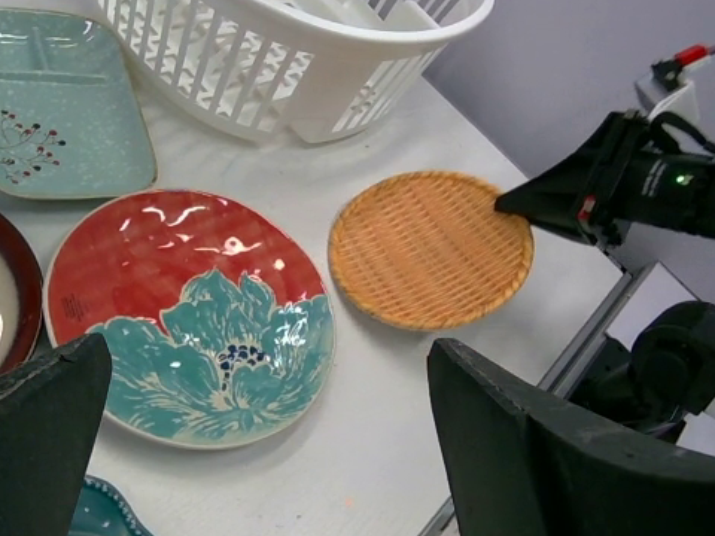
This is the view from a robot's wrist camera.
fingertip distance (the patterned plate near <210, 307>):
0.31 m
